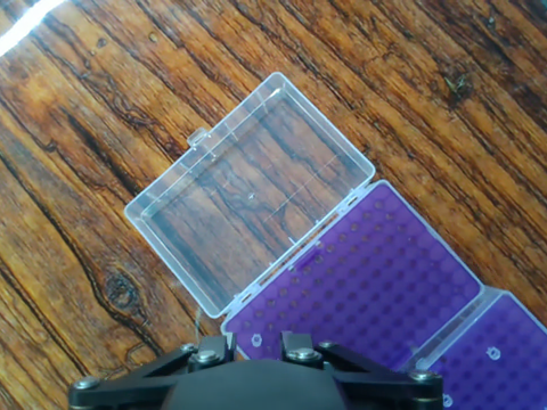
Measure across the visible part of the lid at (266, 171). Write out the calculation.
Physical size: about 13.6 cm
Opposite edges: (168, 264), (324, 116)
Size in pixels = sqrt((324 - 168)^2 + (264 - 116)^2) = 215 px
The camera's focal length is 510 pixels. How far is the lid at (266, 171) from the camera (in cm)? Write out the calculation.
Distance from the camera = focal length * physical size / size in pixels = 510 * 13.6 / 215 = 32.3 cm
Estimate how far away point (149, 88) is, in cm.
32.8
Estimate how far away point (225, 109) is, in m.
0.328
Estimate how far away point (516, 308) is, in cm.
27.9
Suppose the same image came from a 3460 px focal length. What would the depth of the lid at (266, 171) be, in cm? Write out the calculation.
Distance from the camera = focal length * physical size / size in pixels = 3460 * 13.6 / 215 = 218.9 cm
